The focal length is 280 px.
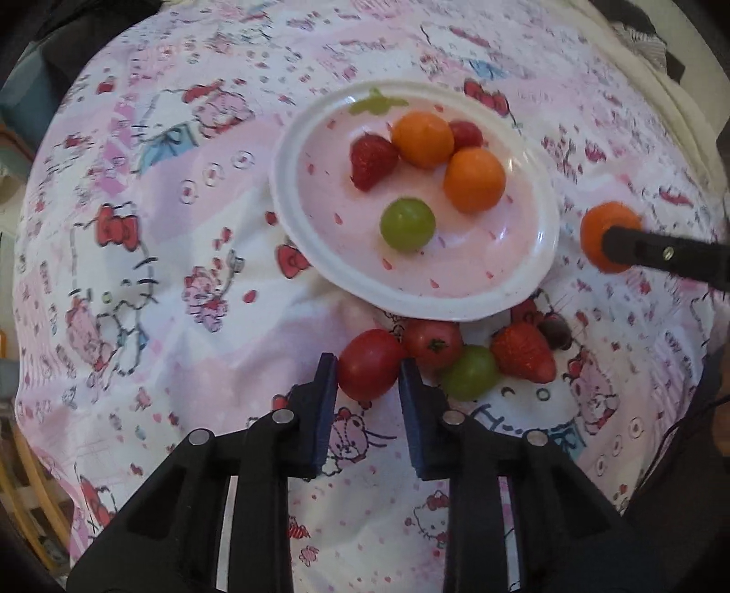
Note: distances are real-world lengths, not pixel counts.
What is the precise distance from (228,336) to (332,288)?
62 millimetres

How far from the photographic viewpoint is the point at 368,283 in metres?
0.140

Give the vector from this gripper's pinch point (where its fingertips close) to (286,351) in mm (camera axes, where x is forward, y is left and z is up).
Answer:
(2, 40, 6)

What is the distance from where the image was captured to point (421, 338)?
0.129 m

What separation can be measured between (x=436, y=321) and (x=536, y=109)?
0.836ft

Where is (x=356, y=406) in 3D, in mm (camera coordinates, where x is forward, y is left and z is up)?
(137, 5, -59)

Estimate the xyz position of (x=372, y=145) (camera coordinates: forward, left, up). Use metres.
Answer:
(0.161, -0.003, 0.093)

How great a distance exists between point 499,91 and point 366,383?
274mm

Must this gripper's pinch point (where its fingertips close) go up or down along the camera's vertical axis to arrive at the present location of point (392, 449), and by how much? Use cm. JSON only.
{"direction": "down", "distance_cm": 4.8}

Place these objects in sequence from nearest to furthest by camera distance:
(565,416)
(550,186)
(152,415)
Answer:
1. (152,415)
2. (565,416)
3. (550,186)

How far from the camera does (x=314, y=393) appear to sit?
3.57 inches

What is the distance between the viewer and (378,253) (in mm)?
166

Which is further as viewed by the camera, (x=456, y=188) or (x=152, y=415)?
(x=456, y=188)

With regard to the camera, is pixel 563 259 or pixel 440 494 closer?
pixel 440 494

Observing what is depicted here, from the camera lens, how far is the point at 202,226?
155mm

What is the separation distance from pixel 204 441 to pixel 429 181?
0.194 m

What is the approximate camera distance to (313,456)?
0.067 m

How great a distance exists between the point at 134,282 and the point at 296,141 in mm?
141

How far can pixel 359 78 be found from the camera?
189mm

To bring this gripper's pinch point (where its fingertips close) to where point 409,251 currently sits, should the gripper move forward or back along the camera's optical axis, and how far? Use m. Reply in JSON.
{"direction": "forward", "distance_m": 0.032}

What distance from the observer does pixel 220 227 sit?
15.4cm

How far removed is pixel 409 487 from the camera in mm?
125

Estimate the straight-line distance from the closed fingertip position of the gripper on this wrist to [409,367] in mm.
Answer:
27

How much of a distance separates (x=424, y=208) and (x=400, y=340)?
7.5 cm

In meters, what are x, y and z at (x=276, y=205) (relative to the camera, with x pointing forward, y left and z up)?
(0.141, 0.049, 0.047)

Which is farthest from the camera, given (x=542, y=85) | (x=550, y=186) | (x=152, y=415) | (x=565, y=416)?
(x=542, y=85)

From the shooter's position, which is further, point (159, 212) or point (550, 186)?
point (550, 186)
